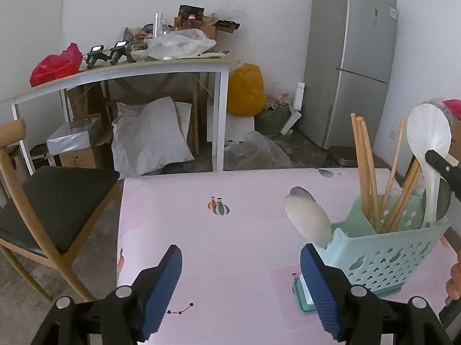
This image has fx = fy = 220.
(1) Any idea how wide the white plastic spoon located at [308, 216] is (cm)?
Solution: 2.9 centimeters
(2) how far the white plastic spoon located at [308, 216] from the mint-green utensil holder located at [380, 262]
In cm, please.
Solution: 11.0 centimeters
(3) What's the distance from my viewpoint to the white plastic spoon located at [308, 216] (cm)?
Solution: 18.3 centimeters
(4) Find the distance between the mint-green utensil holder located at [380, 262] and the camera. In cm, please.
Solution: 19.9 centimeters
